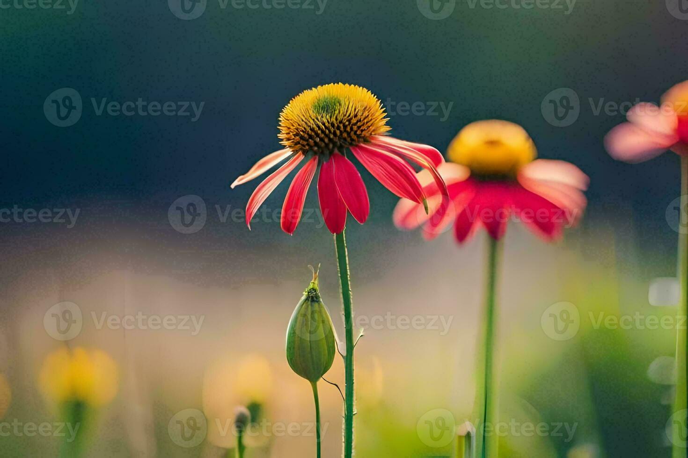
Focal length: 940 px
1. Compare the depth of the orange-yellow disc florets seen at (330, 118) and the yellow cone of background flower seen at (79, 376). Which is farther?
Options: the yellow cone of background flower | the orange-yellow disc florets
the yellow cone of background flower
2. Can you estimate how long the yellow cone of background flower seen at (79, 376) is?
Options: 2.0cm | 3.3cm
3.3cm
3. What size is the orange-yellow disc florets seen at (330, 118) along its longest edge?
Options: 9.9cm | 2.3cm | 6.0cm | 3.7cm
3.7cm
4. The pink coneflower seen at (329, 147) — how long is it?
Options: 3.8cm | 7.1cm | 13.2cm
7.1cm
